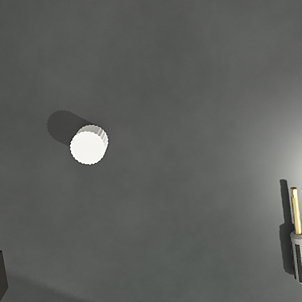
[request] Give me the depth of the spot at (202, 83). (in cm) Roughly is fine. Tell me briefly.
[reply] Roughly 32 centimeters.
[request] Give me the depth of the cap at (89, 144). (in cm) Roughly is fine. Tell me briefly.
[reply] Roughly 31 centimeters.
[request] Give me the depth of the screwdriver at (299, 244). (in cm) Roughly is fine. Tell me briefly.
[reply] Roughly 36 centimeters.
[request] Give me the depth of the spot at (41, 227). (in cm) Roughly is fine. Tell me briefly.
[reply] Roughly 37 centimeters.
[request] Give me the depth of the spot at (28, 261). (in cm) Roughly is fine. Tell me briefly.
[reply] Roughly 38 centimeters.
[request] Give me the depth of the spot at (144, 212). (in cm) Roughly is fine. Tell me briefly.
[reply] Roughly 36 centimeters.
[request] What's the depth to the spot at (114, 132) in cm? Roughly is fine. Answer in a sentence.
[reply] The depth is 34 centimeters.
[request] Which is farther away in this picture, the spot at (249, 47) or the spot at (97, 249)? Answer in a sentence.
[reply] It's the spot at (97, 249).
